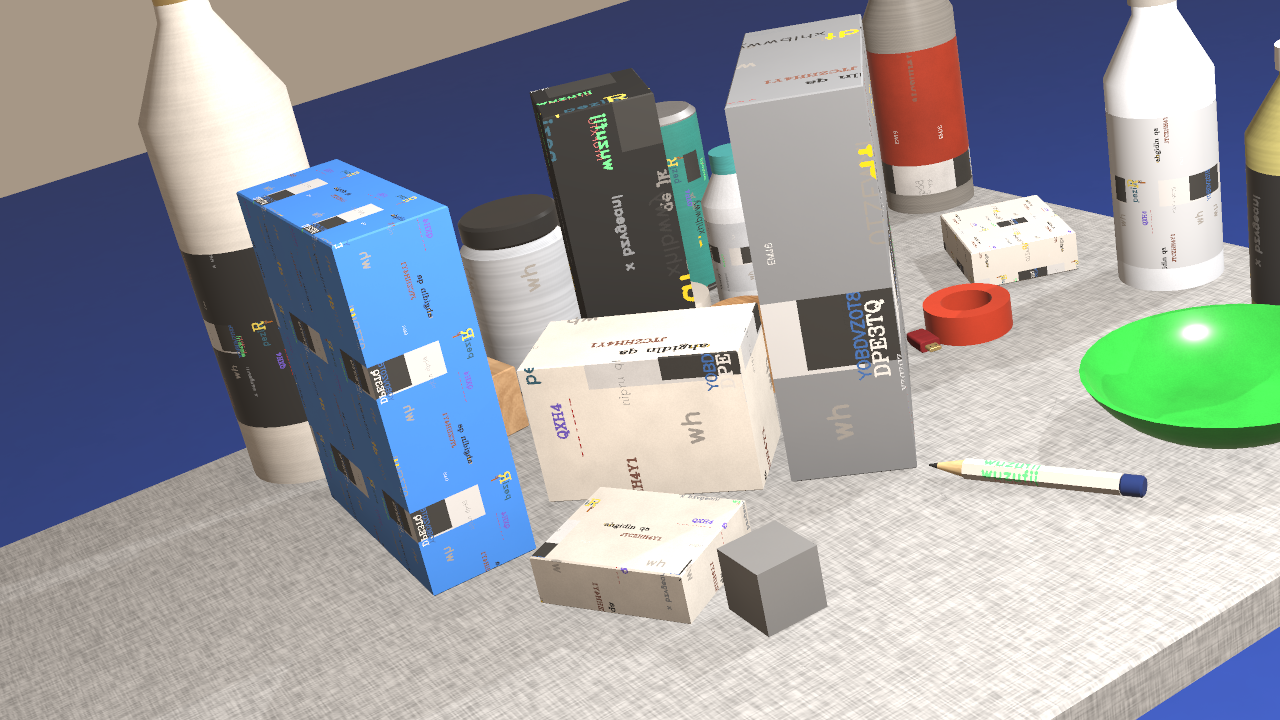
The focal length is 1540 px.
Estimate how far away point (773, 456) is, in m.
0.868
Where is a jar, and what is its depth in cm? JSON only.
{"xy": [516, 273], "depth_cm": 97.1}
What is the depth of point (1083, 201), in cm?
304.2
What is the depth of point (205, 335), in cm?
334.8
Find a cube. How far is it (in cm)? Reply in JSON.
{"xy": [772, 577], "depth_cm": 70.1}
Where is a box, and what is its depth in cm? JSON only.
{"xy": [639, 553], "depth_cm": 74.7}
